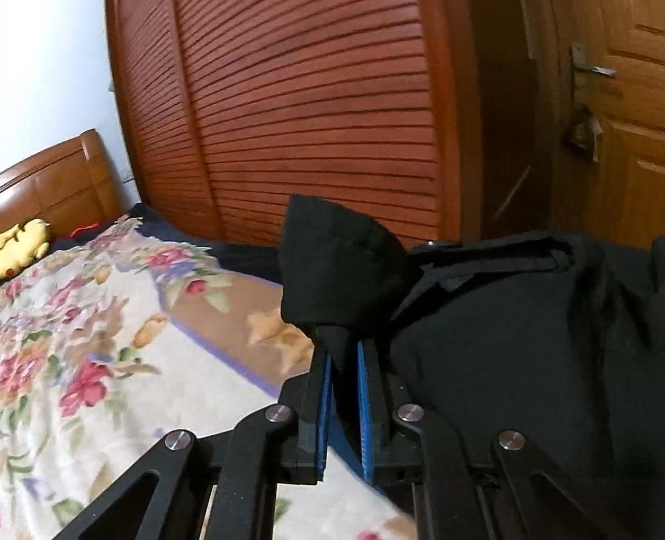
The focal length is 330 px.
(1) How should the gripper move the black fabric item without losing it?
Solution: Keep a firm pinch on the bunched fabric and lift slowly so it doesn't slip or drag the bed cover along.
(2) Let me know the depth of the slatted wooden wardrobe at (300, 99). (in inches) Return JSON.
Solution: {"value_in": 19}
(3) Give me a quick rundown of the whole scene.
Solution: A bedroom with a bed under a floral cover and a yellow plush toy near the headboard. A two-jaw gripper is holding part of a black fabric item lying on the bed. Behind it are a reddish-brown slatted wooden wardrobe and a wooden door.
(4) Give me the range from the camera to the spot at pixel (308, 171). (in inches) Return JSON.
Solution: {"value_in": 21}
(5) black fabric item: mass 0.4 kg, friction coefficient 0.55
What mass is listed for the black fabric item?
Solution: 0.4 kg
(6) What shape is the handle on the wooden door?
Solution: A straight horizontal lever
